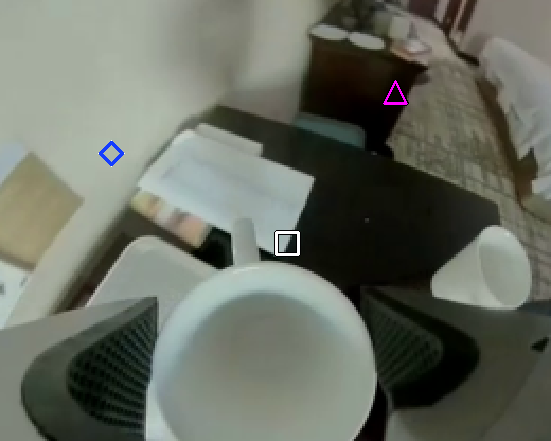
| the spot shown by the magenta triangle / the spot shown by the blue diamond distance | 102.0cm. |
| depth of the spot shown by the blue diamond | 23.3cm. |
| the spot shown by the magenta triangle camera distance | 80.1cm. |
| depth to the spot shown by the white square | 25.9cm. |
